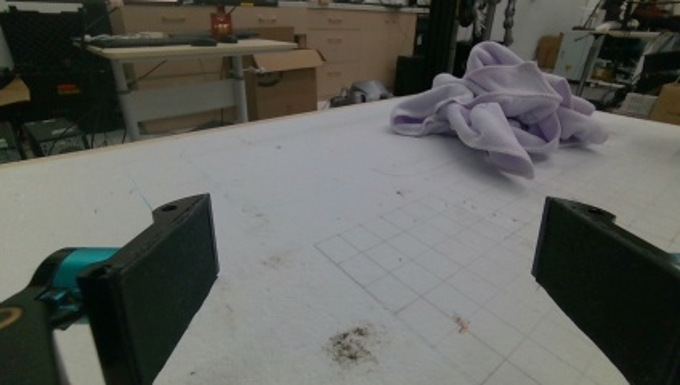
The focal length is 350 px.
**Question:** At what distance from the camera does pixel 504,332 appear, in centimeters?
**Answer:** Approximately 16.3 centimeters.

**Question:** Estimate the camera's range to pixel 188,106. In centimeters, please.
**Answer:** Somewhere near 179.2 centimeters.

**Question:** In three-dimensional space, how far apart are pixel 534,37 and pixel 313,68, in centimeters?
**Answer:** About 248.5 centimeters.

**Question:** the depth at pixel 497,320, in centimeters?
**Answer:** 17.0 centimeters from the camera.

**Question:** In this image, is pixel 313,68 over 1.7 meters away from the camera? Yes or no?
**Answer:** Yes

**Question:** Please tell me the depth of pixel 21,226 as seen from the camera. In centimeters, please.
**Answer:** I'd say 22.9 centimeters.

